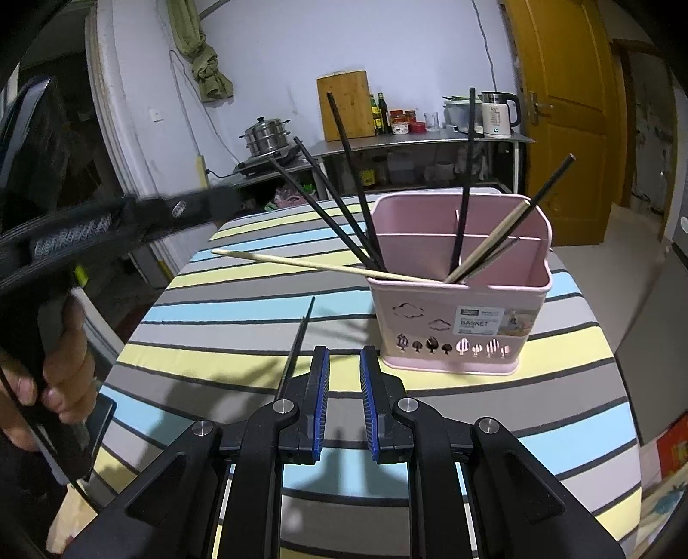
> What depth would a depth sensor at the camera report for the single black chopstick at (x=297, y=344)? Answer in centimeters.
30.2 cm
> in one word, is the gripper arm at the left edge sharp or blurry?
blurry
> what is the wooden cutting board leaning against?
the wall
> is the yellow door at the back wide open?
no, it's closed
